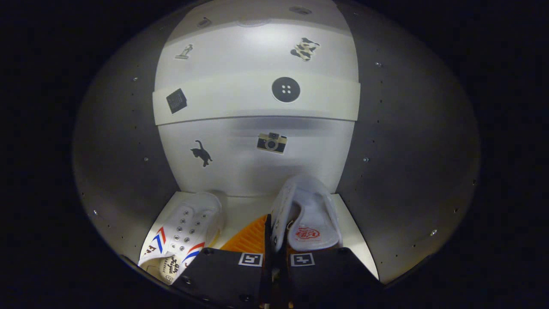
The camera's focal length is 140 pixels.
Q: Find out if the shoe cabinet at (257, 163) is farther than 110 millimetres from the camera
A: yes
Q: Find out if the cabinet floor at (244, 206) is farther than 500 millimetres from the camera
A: no
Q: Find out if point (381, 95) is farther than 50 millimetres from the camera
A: yes
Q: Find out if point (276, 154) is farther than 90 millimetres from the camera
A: yes
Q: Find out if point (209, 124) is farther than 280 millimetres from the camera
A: no
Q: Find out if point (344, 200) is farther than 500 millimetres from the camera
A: no
